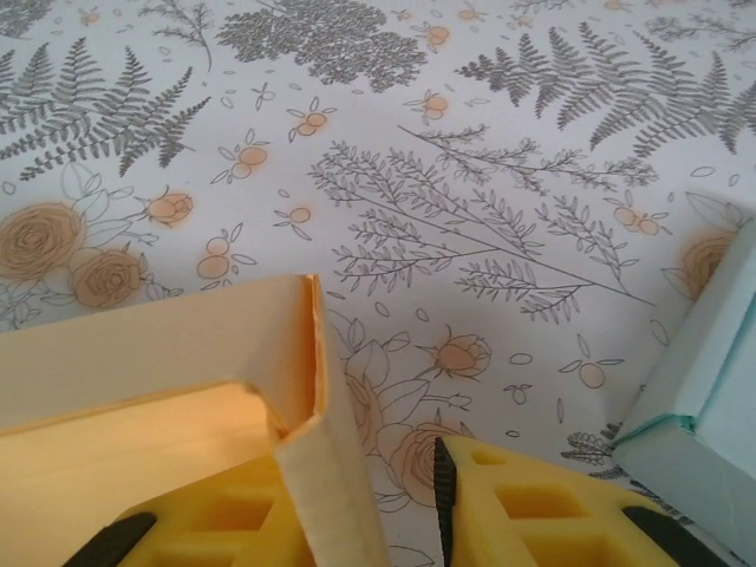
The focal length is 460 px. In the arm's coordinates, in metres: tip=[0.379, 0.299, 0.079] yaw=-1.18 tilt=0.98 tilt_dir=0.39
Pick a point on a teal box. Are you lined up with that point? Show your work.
Teal box: at (686, 437)
Going straight down, the gripper lands at: (387, 495)
Gap right in the image: about 0.078 m
Gap up in the image: about 0.008 m
Image right, in the arm's axes = (cos(yaw), sin(yaw)) = (cos(-1.18), sin(-1.18)) = (0.381, -0.925)
Image up, in the arm's axes = (-sin(yaw), cos(yaw)) = (0.925, 0.381)
Move = gap right * image right + gap up * image up = 0.078 * (0.381, -0.925) + 0.008 * (0.925, 0.381) = (0.037, -0.069) m
New position = tip + move = (0.379, 0.299) + (0.037, -0.069) = (0.416, 0.230) m
Length of the move = sqrt(0.037^2 + (-0.069)^2) = 0.078 m
Lined up (within 0.02 m)? 0.078 >= 0.02, so no
